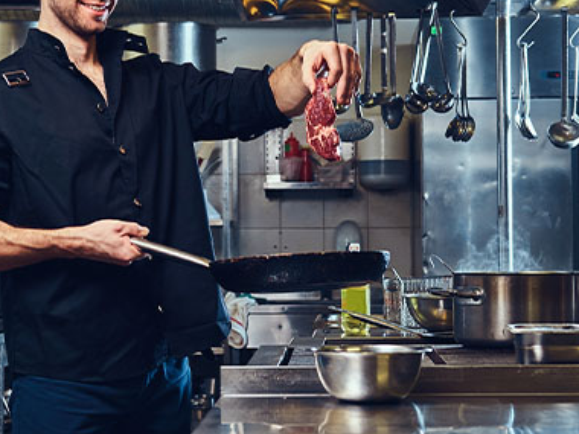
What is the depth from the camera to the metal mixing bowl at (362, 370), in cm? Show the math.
Opposite edges: (315, 370), (421, 370)
True size parallel to the image plane ≈ 17.8 cm
Apparent size = 421 - 315 = 106 px
Focal length ≈ 1040 px
Distance from the camera = focal length * true size / apparent size = 1040 * 17.8 / 106 = 174.6 cm
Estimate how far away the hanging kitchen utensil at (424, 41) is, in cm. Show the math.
Opposite edges: (436, 2), (417, 114)
True size parallel to the image plane ≈ 34.9 cm
Apparent size = sqrt((436 - 417)^2 + (114 - 2)^2) = 114 px
Distance from the camera = focal length * true size / apparent size = 1040 * 34.9 / 114 = 318.4 cm
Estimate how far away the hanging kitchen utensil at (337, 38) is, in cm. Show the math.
Opposite edges: (337, 7), (343, 114)
True size parallel to the image plane ≈ 30.2 cm
Apparent size = sqrt((343 - 337)^2 + (114 - 7)^2) = 107 px
Distance from the camera = focal length * true size / apparent size = 1040 * 30.2 / 107 = 293.5 cm
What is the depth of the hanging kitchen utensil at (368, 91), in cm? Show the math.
Opposite edges: (372, 15), (366, 108)
True size parallel to the image plane ≈ 29.0 cm
Apparent size = sqrt((372 - 366)^2 + (108 - 15)^2) = 93 px
Distance from the camera = focal length * true size / apparent size = 1040 * 29.0 / 93 = 324.3 cm
